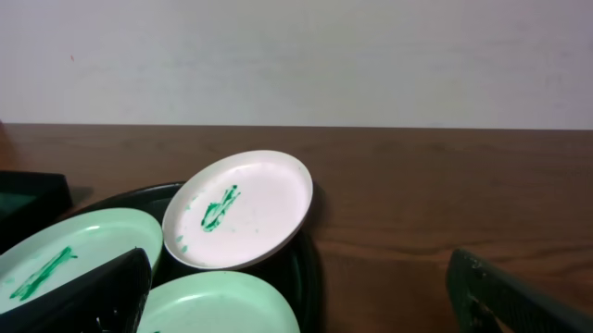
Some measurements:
Question: Tell me how far into the scene the back plate at <243, 207> sits, measured from the camera.
A) 0.581 m
B) 0.358 m
Answer: B) 0.358 m

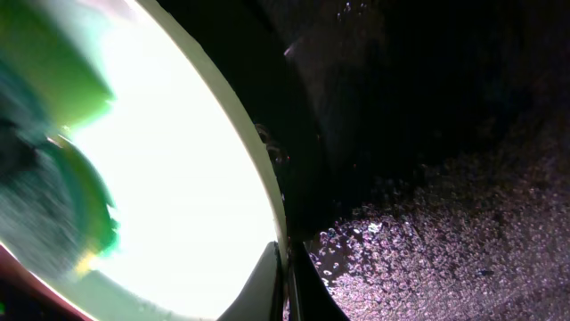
Question: Tell me how far into the scene point <183, 121> sits, measured from the camera.
A) 0.102 m
B) 0.050 m
Answer: A) 0.102 m

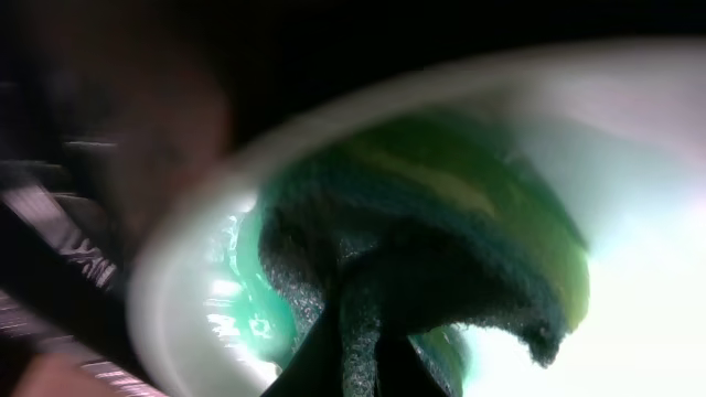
Question: Tell me how far into the scene point <246, 266> sits, measured from the camera.
A) 0.106 m
B) 0.166 m
Answer: A) 0.106 m

